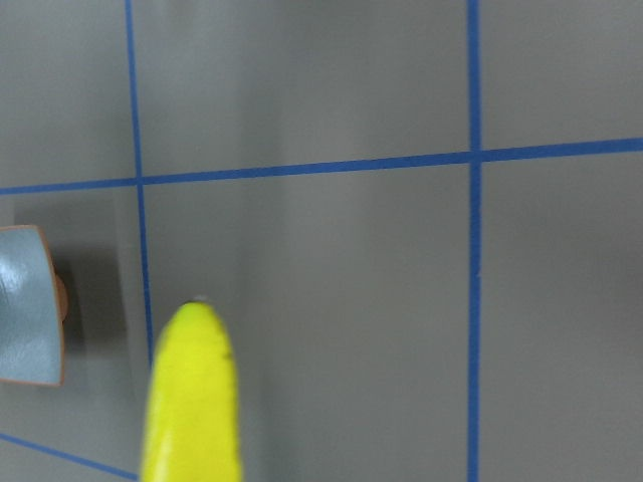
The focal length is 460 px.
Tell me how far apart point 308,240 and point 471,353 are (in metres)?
0.192

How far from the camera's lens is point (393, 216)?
1.450ft

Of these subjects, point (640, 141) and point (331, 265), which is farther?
point (331, 265)

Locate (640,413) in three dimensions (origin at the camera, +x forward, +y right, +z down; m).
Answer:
(0.370, 0.256, 0.140)

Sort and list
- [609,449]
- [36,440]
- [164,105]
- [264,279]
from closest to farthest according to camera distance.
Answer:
1. [609,449]
2. [264,279]
3. [164,105]
4. [36,440]

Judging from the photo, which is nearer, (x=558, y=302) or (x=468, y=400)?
(x=558, y=302)

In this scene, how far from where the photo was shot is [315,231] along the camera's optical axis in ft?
1.573

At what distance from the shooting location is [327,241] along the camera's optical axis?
18.70 inches

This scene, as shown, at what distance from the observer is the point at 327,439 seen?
49.8 cm

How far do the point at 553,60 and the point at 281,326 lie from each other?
359mm

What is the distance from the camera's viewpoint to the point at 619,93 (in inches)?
14.00

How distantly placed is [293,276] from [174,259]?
16.6 centimetres

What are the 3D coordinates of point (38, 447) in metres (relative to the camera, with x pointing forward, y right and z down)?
(0.722, -0.443, 0.326)

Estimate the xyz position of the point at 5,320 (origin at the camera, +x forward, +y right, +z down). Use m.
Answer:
(0.678, -0.464, 0.120)

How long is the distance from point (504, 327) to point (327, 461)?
0.798ft

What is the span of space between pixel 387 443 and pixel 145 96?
479 mm

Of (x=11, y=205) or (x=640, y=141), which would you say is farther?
(x=11, y=205)

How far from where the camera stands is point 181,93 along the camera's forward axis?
53.5 centimetres

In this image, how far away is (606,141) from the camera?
1.190 ft

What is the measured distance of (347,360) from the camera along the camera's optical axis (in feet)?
1.570

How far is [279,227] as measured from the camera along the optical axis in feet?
1.631

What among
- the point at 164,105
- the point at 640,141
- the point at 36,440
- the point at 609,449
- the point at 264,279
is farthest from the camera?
the point at 36,440

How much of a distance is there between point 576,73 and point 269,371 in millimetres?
412
